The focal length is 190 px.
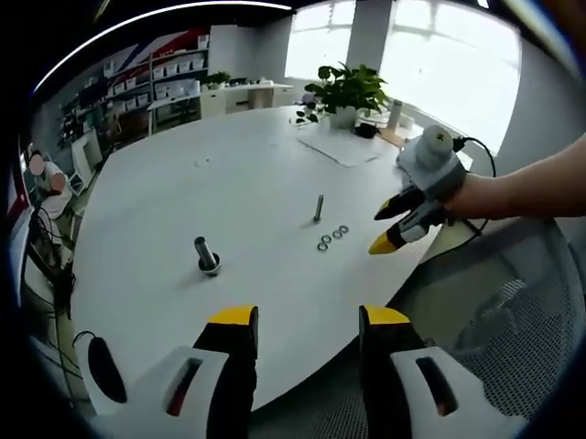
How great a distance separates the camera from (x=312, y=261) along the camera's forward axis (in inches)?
12.14

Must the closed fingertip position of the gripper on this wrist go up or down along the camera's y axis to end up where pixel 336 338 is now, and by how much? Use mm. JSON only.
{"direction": "down", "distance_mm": 104}

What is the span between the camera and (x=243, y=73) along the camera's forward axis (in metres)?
3.829

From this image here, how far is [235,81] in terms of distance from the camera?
8.920 feet

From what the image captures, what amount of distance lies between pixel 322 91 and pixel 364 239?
743 millimetres

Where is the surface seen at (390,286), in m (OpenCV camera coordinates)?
(0.139, 0.107, 0.285)

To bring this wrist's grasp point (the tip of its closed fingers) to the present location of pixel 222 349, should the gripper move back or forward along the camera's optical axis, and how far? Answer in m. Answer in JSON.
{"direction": "back", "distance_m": 0.061}

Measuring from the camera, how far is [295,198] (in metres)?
0.422

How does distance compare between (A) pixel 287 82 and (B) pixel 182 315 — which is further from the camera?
(A) pixel 287 82

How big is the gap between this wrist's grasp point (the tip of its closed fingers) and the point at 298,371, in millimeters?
146

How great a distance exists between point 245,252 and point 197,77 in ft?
17.798

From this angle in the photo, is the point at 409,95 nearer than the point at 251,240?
No

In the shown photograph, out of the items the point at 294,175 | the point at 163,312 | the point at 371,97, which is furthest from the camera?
the point at 371,97

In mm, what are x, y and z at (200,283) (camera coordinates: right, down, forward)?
(-158, 94, 252)

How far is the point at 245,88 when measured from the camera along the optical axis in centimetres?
252.6

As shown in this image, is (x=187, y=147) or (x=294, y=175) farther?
(x=187, y=147)

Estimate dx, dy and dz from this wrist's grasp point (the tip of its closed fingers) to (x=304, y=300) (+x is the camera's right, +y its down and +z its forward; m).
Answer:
(0.001, 0.061, 0.134)

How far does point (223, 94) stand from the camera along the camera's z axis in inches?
86.59

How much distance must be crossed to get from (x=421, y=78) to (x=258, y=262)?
275.1 cm

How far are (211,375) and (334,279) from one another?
25.8 cm

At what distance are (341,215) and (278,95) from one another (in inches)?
125.23

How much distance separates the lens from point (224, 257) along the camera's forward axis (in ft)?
0.959

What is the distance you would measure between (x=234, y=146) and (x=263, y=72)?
4.654 metres

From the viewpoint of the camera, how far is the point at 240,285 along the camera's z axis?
0.262 meters

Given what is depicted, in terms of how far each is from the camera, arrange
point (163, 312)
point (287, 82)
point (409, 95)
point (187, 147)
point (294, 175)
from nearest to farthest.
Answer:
point (163, 312)
point (294, 175)
point (187, 147)
point (409, 95)
point (287, 82)

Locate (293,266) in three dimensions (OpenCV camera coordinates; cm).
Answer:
(-1.9, 7.0, 29.7)

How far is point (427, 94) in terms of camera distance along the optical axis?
1671mm
